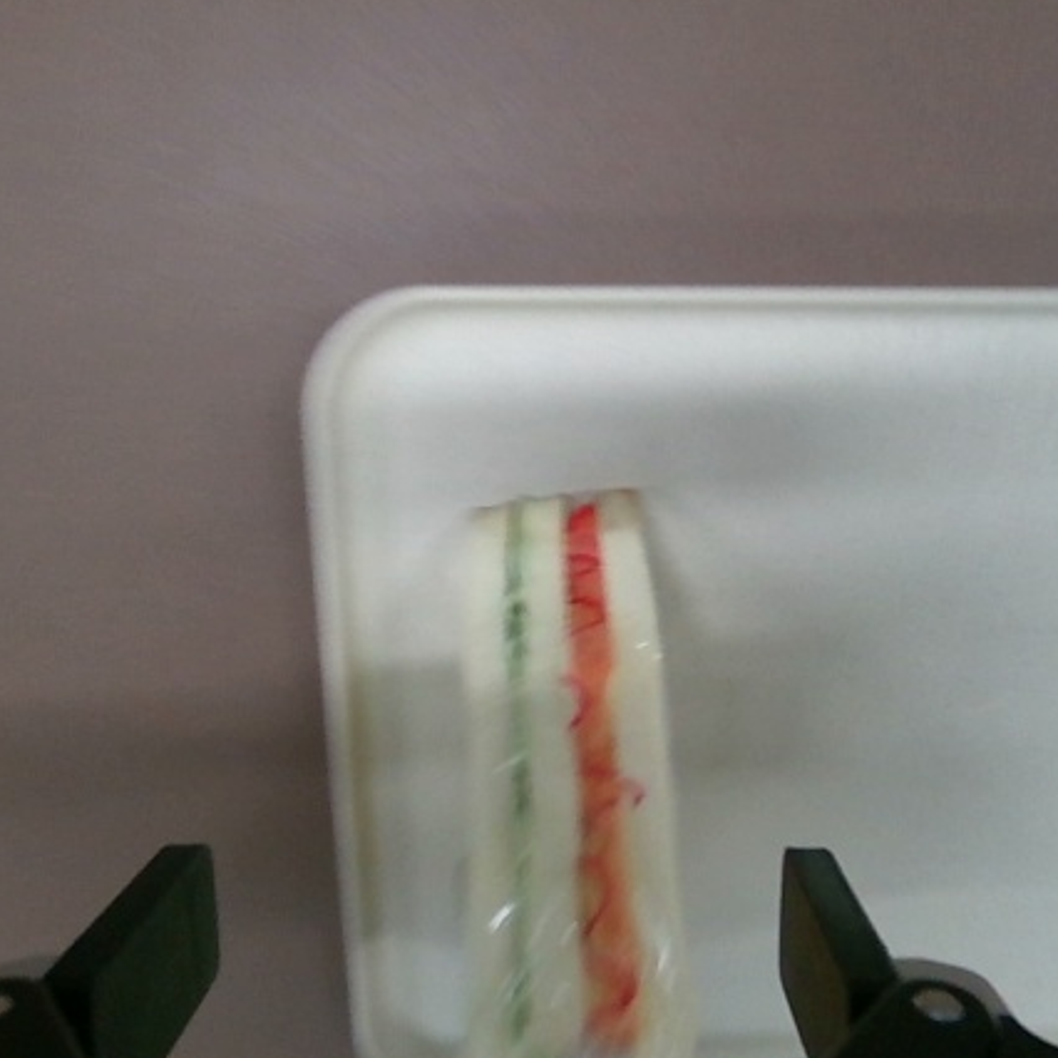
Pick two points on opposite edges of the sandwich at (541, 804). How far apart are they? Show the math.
True size ≈ 4.9 cm
Edge pixels: (469, 807), (673, 801)
Size in pixels = sqrt((673 - 469)^2 + (807 - 801)^2) = 204 px
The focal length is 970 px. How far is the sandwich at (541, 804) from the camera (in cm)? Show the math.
Distance from the camera = focal length * true size / size in pixels = 970 * 4.9 / 204 = 23.3 cm
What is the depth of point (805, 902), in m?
0.130
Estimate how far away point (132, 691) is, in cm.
29.3
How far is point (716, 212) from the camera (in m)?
0.261
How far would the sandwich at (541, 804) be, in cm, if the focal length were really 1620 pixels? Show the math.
Distance from the camera = focal length * true size / size in pixels = 1620 * 4.9 / 204 = 38.9 cm
